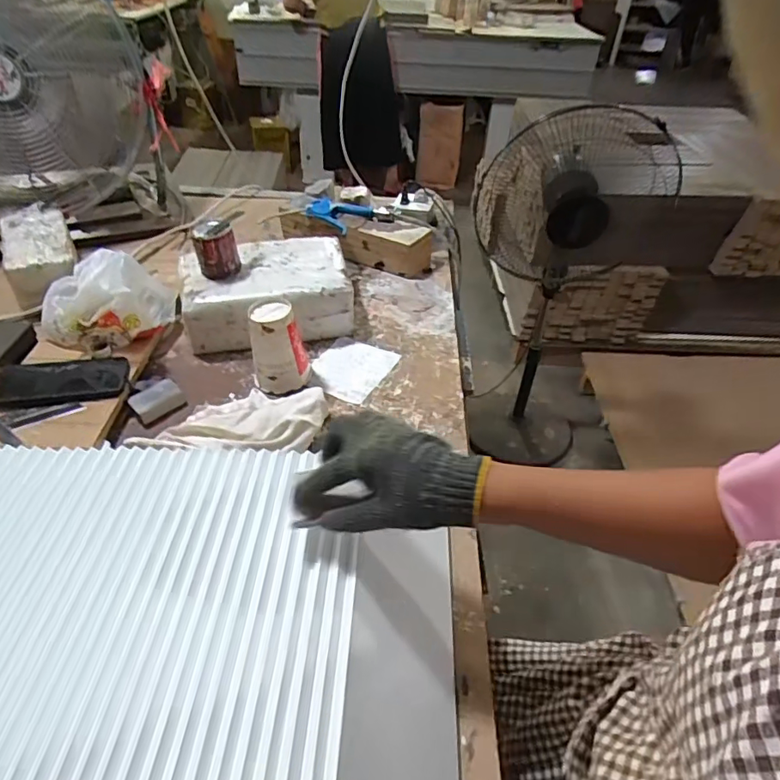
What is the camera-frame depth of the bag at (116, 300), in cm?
86.3
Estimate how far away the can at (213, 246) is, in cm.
87.0
